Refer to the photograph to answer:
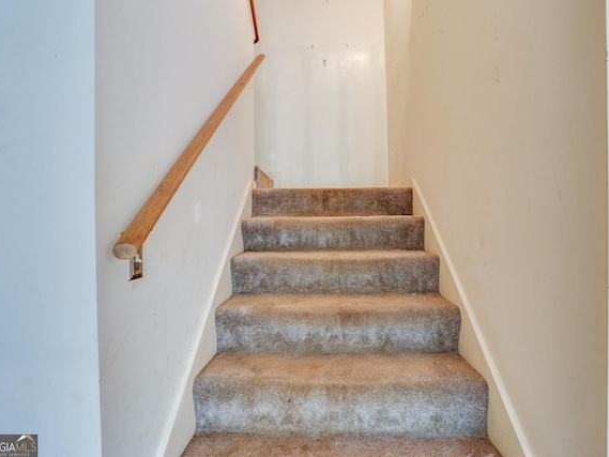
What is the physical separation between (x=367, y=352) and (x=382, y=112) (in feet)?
8.01

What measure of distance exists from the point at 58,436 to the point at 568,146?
4.22 ft

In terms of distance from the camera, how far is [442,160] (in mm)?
1392

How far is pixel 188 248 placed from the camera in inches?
41.7

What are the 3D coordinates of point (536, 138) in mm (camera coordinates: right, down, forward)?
(617, -239, 774)

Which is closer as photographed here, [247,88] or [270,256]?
[270,256]

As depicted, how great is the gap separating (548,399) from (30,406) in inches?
47.4

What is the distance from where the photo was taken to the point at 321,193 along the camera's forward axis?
202 centimetres

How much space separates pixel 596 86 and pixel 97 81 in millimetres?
1028

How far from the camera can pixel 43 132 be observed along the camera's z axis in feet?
2.08

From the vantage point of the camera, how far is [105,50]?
662 mm

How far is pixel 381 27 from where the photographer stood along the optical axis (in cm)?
288

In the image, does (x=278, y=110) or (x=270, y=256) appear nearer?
(x=270, y=256)

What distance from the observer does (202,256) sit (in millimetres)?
1176

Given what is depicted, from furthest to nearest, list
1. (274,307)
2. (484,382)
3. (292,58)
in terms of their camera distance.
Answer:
(292,58) > (274,307) > (484,382)

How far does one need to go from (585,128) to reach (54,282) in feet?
3.82

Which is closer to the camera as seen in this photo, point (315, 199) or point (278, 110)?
point (315, 199)

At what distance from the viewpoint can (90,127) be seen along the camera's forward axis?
0.63 meters

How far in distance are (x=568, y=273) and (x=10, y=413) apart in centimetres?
127

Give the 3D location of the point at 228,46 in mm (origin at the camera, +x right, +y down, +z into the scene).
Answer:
(-379, -914, 1507)

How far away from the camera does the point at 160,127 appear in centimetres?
87

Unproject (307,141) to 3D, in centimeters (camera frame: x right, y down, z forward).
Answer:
(4, -87, 298)

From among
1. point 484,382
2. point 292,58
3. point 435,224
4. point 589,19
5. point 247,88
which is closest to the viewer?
point 589,19
